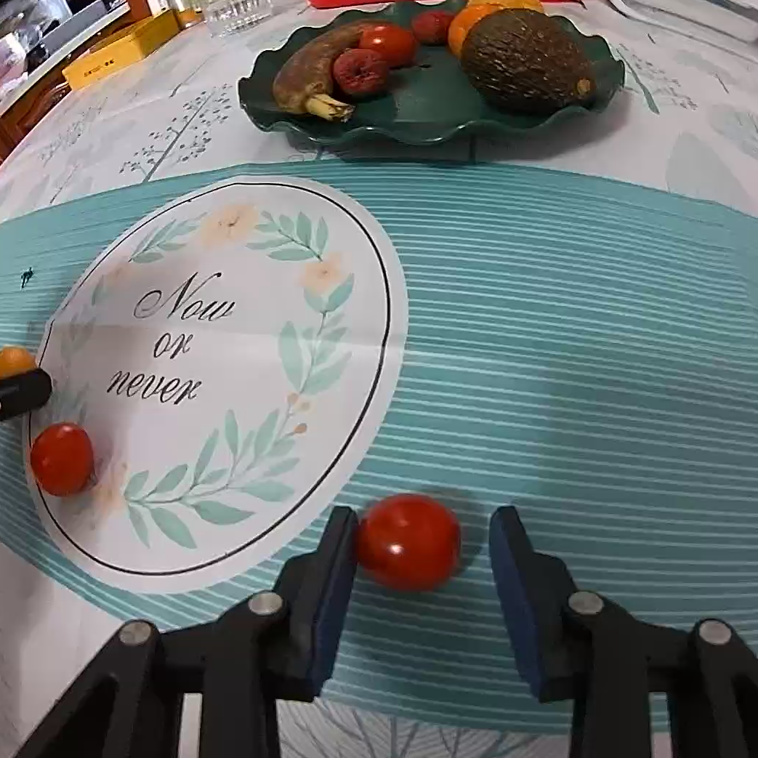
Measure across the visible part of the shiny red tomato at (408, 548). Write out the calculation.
Actual size: about 2.6 cm
Endpoints: (408, 493), (408, 591)
Size in pixels = 591 - 493 = 98 px
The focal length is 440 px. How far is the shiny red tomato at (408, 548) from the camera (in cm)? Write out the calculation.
Distance = focal length * actual size / size in pixels = 440 * 2.6 / 98 = 11.7 cm
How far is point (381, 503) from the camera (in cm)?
11.5
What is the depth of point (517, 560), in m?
0.09
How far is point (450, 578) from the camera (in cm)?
12.2
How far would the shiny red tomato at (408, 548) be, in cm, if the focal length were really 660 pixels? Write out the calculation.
Distance = focal length * actual size / size in pixels = 660 * 2.6 / 98 = 17.5 cm
